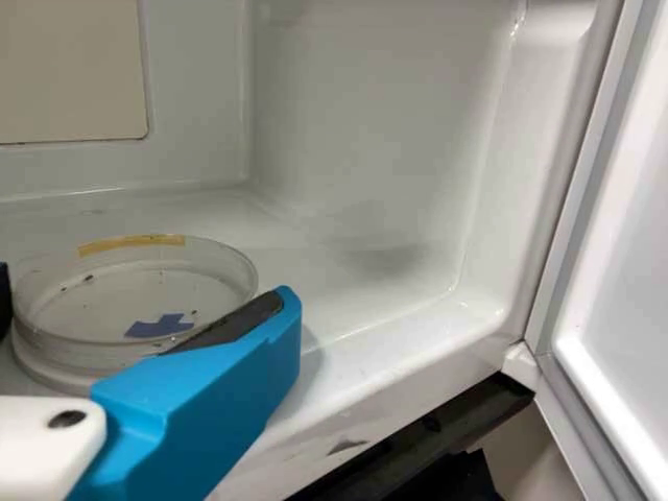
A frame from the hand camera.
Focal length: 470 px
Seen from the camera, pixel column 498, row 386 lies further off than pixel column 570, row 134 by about 1.5 in.
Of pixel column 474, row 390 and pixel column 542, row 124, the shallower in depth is pixel column 542, row 124.
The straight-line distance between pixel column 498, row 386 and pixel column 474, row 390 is 0.4 in.
